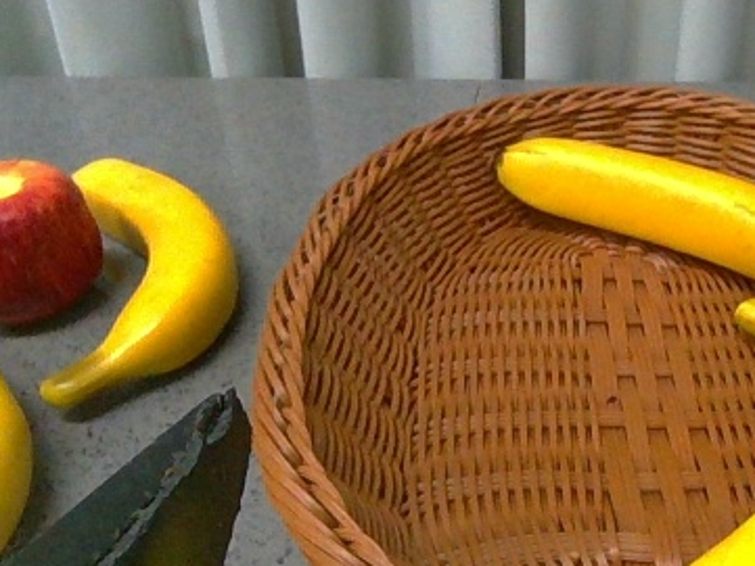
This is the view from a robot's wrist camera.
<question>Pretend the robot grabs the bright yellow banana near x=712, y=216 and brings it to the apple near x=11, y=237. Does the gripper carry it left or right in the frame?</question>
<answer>Left</answer>
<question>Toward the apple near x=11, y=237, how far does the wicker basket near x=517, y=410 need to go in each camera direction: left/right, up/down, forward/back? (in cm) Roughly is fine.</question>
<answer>Left 21 centimeters, up 6 centimeters and forward 3 centimeters</answer>
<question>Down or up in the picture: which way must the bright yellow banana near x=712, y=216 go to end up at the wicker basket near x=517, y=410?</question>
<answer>Down</answer>
